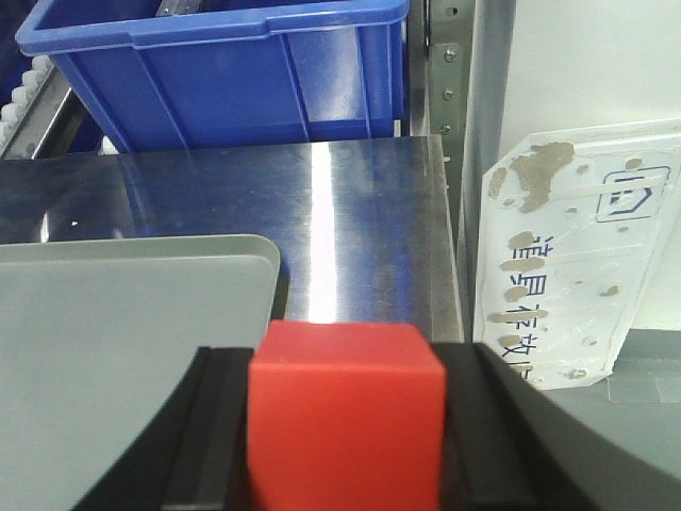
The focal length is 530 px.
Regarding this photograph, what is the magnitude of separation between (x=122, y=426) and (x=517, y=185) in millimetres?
626

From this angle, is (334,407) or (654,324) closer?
(334,407)

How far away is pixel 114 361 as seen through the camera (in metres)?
0.367

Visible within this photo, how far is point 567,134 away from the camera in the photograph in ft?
2.397

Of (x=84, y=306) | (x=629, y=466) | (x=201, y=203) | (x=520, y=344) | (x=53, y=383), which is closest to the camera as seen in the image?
(x=629, y=466)

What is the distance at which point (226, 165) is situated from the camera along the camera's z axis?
515mm

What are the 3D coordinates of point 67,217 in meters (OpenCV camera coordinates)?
(-0.246, -0.018, 0.490)

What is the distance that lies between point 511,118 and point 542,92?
0.050m

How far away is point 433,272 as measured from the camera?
15.27 inches

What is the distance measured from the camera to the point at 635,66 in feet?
2.197

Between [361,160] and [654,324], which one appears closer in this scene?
[361,160]

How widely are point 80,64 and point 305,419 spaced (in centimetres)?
49.1

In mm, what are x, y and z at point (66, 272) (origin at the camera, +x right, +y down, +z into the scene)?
(-217, 28, 430)

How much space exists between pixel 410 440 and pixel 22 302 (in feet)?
1.359

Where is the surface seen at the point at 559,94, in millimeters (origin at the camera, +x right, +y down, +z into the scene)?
(285, -186, 698)

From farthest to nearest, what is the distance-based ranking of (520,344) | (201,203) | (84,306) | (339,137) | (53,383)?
(520,344)
(339,137)
(201,203)
(84,306)
(53,383)

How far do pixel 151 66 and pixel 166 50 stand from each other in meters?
0.026

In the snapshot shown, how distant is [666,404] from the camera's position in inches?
42.55

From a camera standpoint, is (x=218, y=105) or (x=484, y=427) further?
(x=218, y=105)

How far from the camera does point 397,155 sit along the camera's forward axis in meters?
0.491

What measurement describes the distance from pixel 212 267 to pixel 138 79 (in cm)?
20.2

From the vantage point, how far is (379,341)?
0.329 ft

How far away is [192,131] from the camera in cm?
54.6
